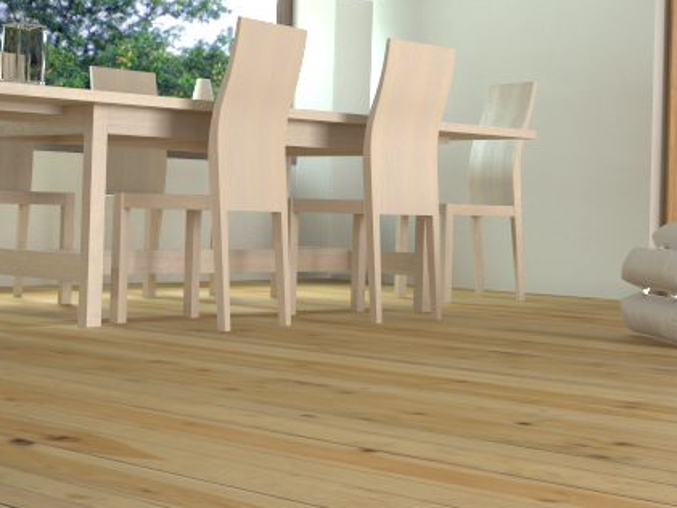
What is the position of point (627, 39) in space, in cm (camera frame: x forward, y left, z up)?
(675, -140, 104)

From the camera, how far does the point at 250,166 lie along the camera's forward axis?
481cm

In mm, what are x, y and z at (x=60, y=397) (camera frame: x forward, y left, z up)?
(3044, 568, -295)

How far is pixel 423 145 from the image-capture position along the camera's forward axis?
531 cm

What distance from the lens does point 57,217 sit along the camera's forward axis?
23.0 ft

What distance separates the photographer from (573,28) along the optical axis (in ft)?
22.9

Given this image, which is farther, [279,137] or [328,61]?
[328,61]

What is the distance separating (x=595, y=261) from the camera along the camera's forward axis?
6902mm

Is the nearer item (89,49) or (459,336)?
(459,336)

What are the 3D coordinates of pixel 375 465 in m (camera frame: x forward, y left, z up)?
(2.29, -0.06, -0.34)

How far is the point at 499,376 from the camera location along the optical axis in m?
3.53

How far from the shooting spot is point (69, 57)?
7.52 metres

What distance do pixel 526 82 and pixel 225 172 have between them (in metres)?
2.28

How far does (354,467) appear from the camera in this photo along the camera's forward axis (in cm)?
228

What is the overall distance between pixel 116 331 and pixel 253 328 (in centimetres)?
46

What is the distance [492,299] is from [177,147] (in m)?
1.63

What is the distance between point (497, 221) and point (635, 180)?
0.89m

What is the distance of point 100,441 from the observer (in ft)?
8.22

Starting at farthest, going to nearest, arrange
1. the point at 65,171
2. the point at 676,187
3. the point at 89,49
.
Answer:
the point at 89,49 > the point at 65,171 > the point at 676,187

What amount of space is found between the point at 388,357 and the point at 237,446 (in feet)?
4.95

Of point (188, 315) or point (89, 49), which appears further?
point (89, 49)

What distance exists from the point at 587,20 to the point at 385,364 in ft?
11.9

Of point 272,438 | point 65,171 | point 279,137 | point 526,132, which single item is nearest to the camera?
point 272,438
